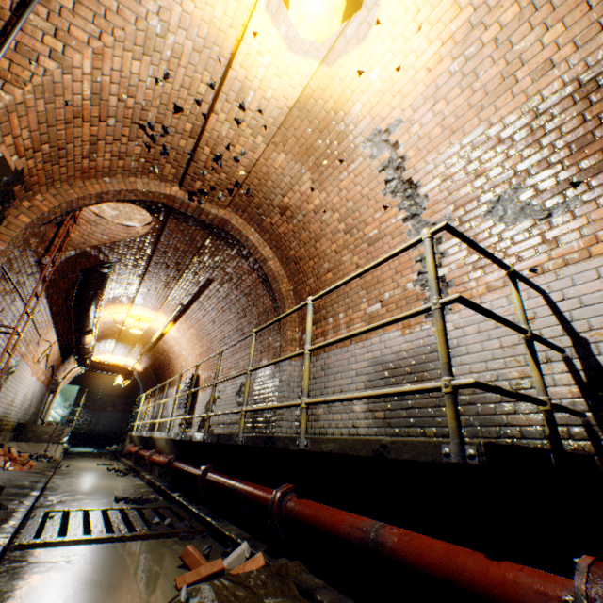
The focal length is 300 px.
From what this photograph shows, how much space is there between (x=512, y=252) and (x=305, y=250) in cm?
319

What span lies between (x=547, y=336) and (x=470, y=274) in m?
0.92

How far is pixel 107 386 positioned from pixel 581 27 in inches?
1119

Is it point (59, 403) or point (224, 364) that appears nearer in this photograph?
point (224, 364)

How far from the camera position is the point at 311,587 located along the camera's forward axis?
6.16ft

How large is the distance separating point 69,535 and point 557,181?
542 centimetres

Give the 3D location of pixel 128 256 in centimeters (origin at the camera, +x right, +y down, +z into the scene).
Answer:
(-414, -107, 721)

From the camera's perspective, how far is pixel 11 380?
700 centimetres

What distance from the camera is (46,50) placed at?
2.81 meters

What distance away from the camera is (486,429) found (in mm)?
2617

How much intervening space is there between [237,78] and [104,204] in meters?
4.58

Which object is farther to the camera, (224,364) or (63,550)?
(224,364)

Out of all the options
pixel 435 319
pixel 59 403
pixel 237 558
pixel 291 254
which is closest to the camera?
pixel 435 319

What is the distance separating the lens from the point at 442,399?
3023 mm

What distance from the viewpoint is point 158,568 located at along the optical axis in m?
2.30

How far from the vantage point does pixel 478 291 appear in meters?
3.01

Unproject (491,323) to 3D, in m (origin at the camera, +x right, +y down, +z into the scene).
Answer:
(1.78, 0.21, 2.83)

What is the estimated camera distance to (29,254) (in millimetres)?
4844

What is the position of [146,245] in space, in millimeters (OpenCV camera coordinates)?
(-3546, -1283, 6898)

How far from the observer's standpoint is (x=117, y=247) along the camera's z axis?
6.65 m

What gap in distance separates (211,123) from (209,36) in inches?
38.6

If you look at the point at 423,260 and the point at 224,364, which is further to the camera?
the point at 224,364

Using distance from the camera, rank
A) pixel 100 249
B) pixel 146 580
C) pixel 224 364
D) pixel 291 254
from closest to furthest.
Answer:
pixel 146 580 < pixel 291 254 < pixel 100 249 < pixel 224 364
